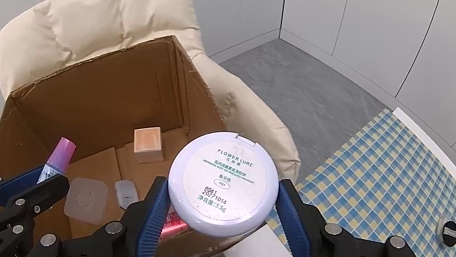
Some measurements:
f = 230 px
Q1. How wide does the hand have to open to take the round white powder compact?
A1. 0.054 metres

Q2. Camera-to-cardboard box seen at (95,102) range?
A2. 0.348 metres

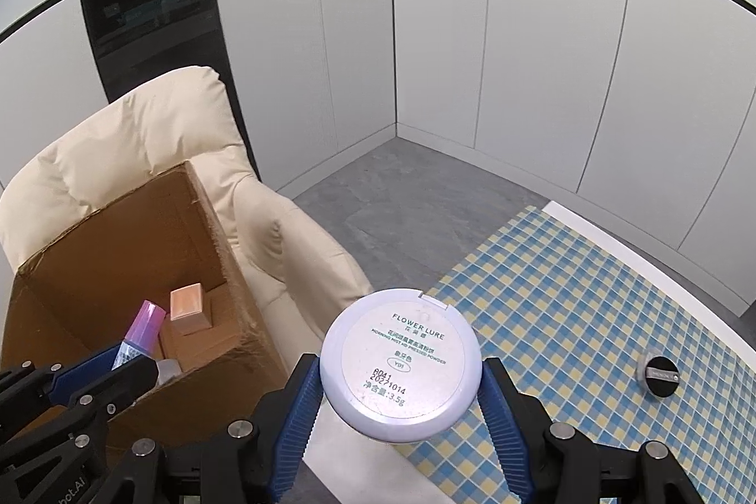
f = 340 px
Q3. How wide does the hand have to open to take the white powder compact seen at (400,357)?
A3. 0.055 metres

Q4. Camera-to-black round compact seen at (656,372) range?
A4. 0.302 metres

